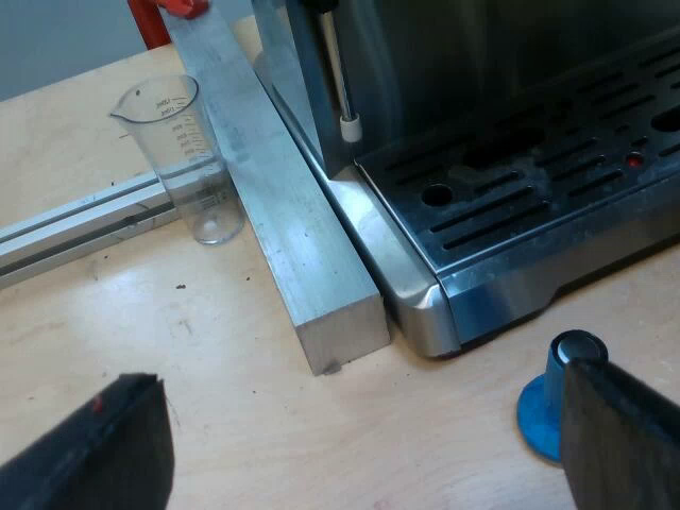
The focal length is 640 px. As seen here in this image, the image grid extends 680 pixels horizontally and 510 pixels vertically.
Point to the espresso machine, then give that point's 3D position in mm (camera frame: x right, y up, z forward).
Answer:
[510, 213], at (92, 33, 367)

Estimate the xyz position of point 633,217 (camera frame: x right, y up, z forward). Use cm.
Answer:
(15.7, 3.0, 35.8)

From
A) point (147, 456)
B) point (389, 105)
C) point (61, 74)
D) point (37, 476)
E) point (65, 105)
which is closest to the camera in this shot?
point (37, 476)

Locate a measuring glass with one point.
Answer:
(190, 160)

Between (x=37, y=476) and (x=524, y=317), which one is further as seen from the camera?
(x=524, y=317)

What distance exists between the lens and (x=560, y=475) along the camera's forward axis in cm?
32.2

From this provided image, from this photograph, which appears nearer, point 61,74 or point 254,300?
point 254,300

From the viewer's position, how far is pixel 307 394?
1.237 feet

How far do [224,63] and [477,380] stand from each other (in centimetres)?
34.4

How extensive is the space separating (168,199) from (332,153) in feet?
0.478

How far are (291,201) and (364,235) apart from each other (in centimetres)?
6.2

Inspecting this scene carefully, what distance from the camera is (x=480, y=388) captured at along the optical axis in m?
0.361

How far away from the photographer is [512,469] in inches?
12.93

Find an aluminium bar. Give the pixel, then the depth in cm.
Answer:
(288,223), 40.0 cm

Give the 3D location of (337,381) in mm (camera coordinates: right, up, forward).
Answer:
(-7, -65, 380)

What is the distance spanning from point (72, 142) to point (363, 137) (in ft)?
1.043

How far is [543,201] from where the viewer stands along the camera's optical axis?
1.208 ft

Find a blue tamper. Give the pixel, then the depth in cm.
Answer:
(537,415), 32.8 cm

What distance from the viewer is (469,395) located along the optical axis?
35.9 cm

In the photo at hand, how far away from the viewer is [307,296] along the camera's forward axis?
1.177 ft

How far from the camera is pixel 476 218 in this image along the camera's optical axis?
0.369m
